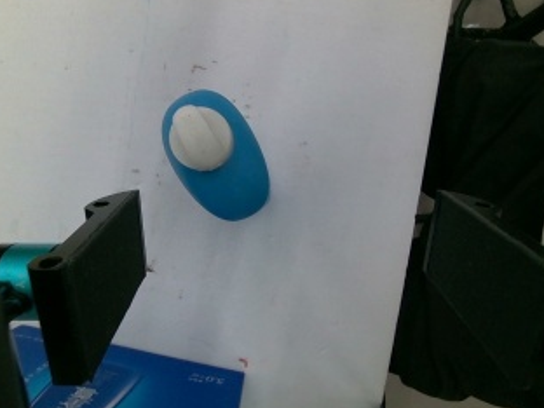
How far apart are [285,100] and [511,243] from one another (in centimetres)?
32.8

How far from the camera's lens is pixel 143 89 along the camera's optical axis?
383 mm

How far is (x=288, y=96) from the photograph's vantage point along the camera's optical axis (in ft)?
1.26

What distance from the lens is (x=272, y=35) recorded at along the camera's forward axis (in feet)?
1.25

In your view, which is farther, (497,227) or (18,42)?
(18,42)

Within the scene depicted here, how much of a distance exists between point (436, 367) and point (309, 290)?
16.3 cm

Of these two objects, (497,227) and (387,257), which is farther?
(387,257)

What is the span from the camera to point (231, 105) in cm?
22.3

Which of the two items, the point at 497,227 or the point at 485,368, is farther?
the point at 485,368

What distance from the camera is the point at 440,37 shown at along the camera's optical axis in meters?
0.38

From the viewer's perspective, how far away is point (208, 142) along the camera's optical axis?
189 millimetres

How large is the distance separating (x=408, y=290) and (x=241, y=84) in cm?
28.5

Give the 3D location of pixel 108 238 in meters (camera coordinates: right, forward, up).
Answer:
(-0.037, 0.084, -0.008)

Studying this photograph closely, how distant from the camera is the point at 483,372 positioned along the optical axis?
1.283 ft

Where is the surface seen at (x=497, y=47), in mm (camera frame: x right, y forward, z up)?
(250, 431, 174)

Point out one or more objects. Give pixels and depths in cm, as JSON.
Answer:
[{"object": "bottle", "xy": [218, 157], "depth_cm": 19.5}]

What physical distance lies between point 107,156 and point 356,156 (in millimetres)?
256

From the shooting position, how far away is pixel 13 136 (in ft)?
1.26
